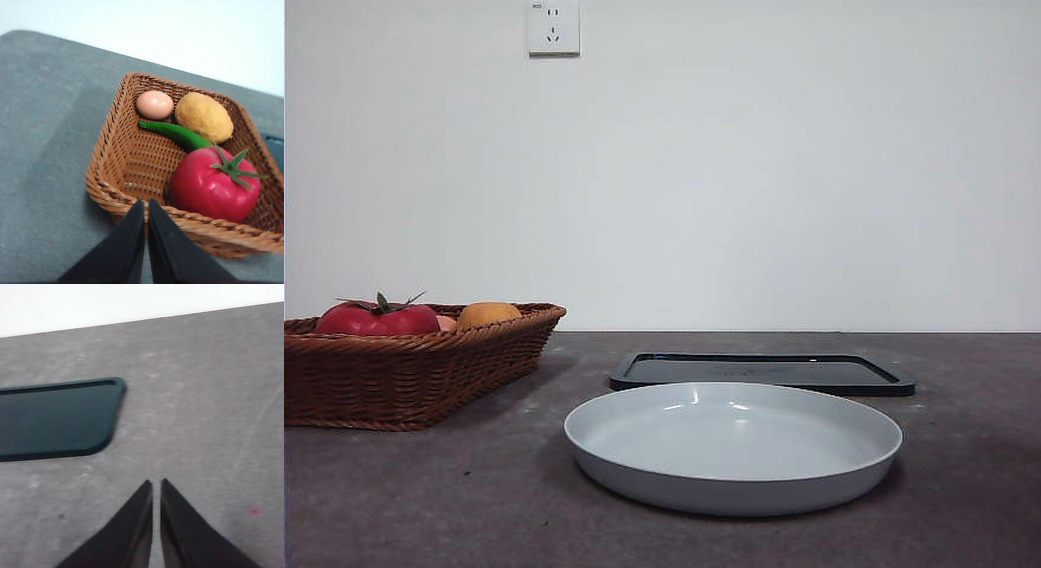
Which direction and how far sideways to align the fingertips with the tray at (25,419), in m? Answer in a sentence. It's 0.167 m to the left.
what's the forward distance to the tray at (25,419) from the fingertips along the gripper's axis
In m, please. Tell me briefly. 0.270 m along the approach axis.
